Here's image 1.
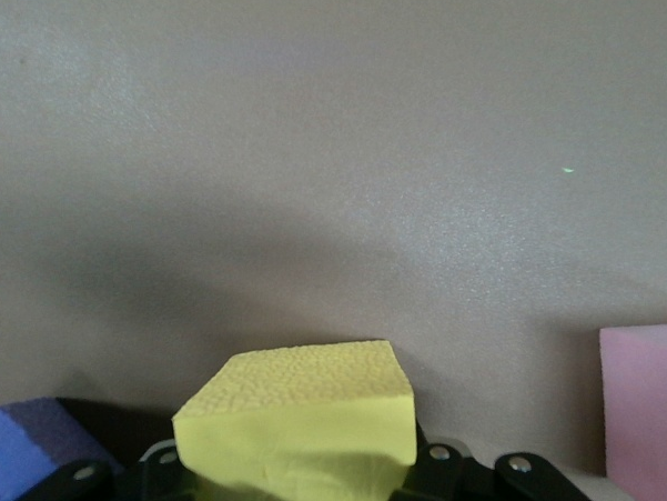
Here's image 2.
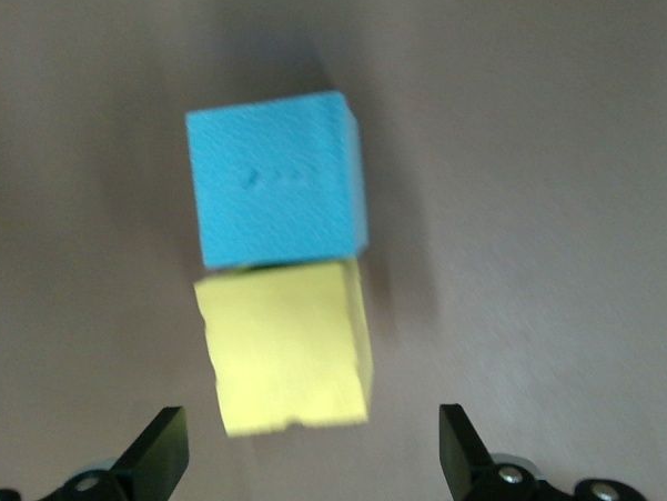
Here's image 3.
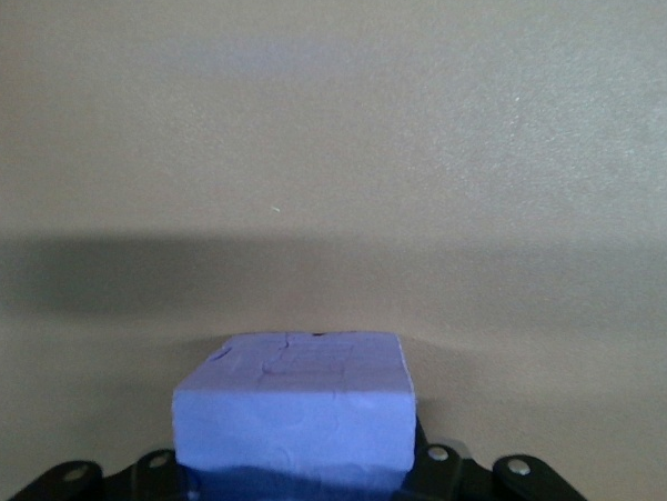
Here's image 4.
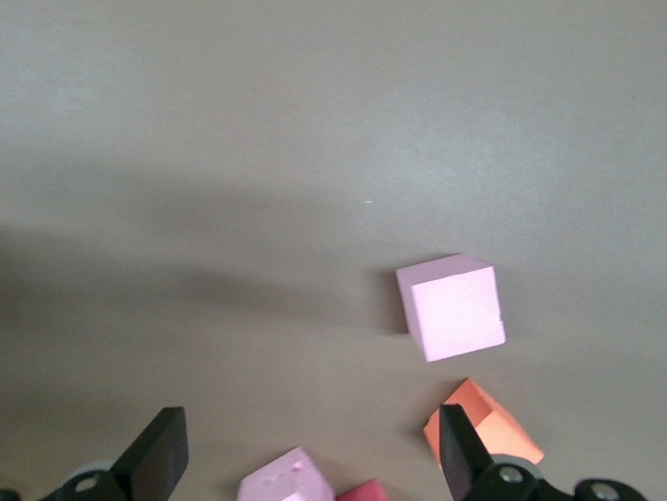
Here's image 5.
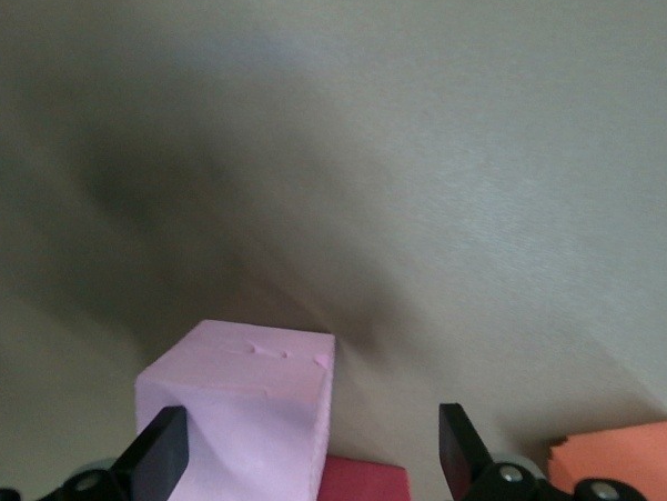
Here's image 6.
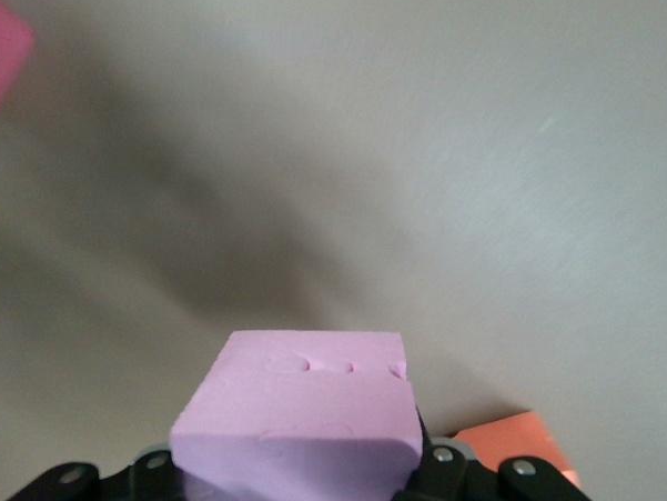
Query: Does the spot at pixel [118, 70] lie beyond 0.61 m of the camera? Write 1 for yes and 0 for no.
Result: 0
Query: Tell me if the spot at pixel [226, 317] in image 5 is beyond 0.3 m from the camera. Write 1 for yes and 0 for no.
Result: 0
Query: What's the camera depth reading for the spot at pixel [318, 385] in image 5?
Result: 0.15 m
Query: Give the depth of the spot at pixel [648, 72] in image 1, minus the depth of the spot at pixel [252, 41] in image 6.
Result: -0.09 m
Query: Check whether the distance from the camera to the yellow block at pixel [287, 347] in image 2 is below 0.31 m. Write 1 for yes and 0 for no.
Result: 1
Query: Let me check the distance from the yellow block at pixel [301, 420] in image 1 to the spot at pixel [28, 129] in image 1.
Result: 0.15 m
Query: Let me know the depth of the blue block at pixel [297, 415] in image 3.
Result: 0.10 m
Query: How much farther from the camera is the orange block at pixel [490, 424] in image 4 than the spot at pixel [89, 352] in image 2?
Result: 0.08 m
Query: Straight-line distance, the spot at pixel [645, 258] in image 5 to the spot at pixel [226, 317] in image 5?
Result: 0.18 m
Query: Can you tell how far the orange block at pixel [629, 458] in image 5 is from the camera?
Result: 0.18 m
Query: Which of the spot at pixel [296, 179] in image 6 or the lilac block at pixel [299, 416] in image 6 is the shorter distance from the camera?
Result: The lilac block at pixel [299, 416] in image 6
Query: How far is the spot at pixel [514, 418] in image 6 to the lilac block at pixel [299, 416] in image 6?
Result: 0.22 m
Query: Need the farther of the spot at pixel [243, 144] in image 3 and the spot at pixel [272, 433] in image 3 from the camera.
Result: The spot at pixel [243, 144] in image 3
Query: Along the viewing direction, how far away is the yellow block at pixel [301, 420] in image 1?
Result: 0.10 m
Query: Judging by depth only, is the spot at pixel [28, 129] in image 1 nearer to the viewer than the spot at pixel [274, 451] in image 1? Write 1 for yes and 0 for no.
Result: 0
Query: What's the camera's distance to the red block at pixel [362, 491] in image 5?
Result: 0.19 m
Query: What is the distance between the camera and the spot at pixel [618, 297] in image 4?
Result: 0.37 m
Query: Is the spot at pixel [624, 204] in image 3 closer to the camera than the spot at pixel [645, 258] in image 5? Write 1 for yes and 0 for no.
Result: 1
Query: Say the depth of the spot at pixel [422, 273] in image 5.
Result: 0.19 m
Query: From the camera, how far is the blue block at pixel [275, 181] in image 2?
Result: 0.15 m
